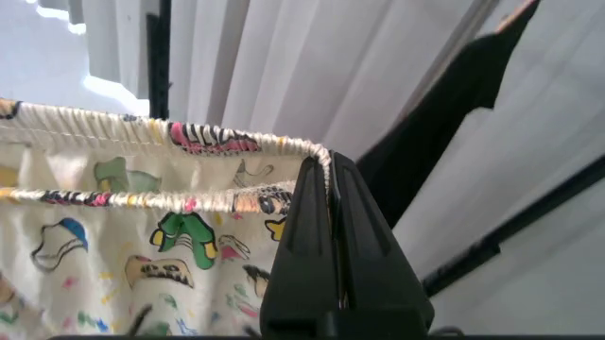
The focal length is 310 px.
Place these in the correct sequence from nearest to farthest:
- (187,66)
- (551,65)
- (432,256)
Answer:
(551,65) < (432,256) < (187,66)

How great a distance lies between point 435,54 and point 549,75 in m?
0.21

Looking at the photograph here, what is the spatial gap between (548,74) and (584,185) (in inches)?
12.25

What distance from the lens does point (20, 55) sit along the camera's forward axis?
4.555 ft

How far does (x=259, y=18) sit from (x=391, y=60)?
0.37 metres

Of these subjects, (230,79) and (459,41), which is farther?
(230,79)

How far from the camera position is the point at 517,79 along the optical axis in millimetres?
584

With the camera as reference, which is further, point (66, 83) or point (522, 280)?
point (66, 83)

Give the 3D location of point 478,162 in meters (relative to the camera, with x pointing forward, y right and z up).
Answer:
(0.692, 0.416, 0.020)

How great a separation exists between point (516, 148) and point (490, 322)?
517mm

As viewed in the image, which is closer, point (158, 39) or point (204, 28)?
point (158, 39)

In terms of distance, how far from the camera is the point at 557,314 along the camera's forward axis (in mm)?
723

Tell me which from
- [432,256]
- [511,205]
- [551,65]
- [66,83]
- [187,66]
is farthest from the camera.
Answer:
[66,83]

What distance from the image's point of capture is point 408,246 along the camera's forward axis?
89.3 cm

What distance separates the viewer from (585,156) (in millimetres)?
564

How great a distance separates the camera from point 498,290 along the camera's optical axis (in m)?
0.78

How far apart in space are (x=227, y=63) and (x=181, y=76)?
26.3cm

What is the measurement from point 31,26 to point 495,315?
7.559 ft

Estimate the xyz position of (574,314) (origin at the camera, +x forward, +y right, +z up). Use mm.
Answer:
(701, 652, -338)

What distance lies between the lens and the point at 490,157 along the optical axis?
0.67 meters

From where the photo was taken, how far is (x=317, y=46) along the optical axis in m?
0.74

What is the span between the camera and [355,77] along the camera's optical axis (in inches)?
29.23

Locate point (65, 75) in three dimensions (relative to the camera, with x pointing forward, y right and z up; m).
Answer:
(1.384, -1.072, 0.447)
